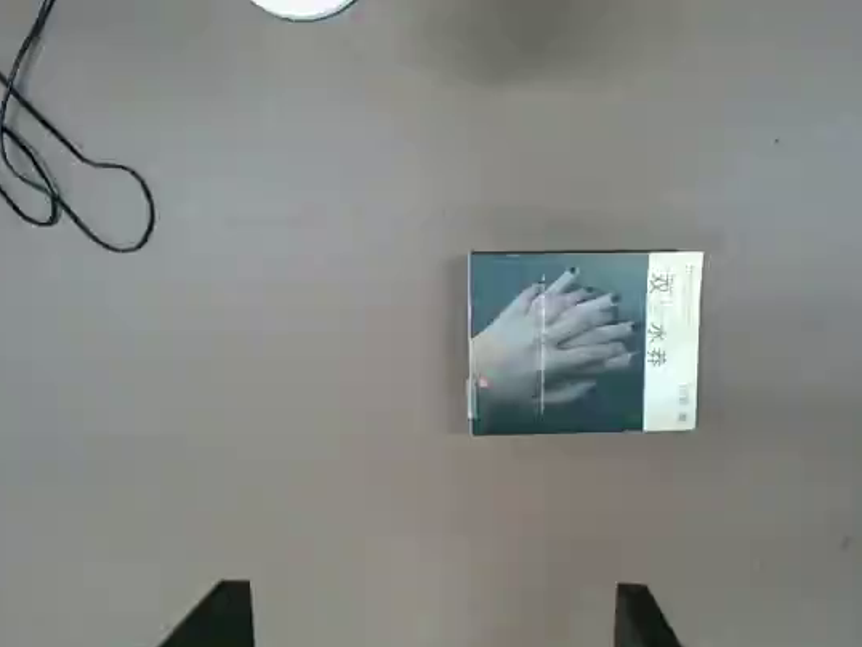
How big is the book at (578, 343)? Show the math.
Real size ≈ 21.1 cm
Endpoints: (470, 343), (699, 343)
Size in pixels = 699 - 470 = 229 px
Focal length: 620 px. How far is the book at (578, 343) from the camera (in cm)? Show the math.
Distance = focal length · real size / size in pixels = 620 · 21.1 / 229 = 57.1 cm
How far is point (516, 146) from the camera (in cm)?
54.9
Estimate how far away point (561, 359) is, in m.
0.564
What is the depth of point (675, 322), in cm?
56.5
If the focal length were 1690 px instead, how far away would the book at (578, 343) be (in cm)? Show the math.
Distance = focal length · real size / size in pixels = 1690 · 21.1 / 229 = 155.7 cm
